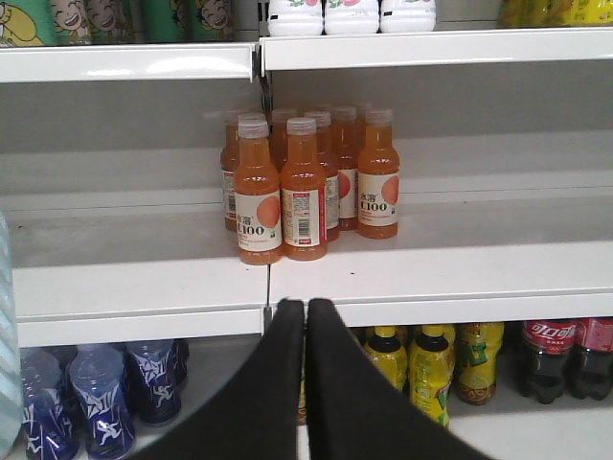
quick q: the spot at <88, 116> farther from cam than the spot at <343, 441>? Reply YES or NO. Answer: YES
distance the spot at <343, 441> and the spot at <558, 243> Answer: around 74.6 cm
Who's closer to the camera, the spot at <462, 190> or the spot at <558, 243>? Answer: the spot at <558, 243>
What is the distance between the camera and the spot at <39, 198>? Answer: around 85.5 cm
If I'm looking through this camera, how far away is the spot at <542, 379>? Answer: around 78.7 cm
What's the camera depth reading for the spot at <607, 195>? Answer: around 89.2 cm
